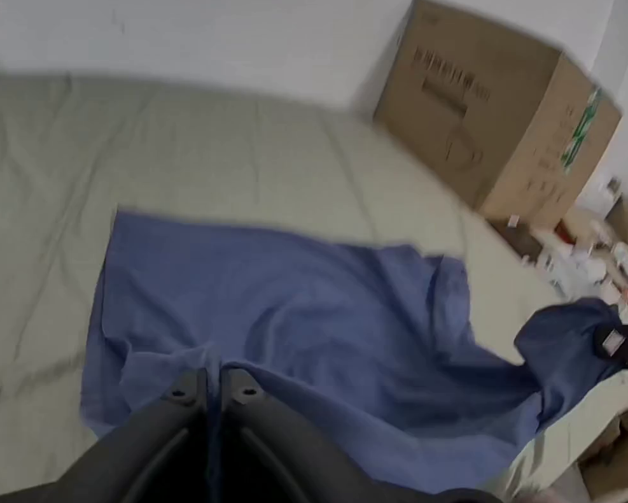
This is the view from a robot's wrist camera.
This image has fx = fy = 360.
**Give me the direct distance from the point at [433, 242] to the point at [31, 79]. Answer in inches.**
42.8 inches

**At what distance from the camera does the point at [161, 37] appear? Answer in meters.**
0.847 meters

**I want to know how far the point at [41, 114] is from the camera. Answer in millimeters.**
571 millimeters

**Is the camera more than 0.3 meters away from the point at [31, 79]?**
Yes

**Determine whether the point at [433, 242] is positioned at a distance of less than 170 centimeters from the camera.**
Yes

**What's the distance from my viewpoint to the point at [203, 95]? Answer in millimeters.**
915 millimeters

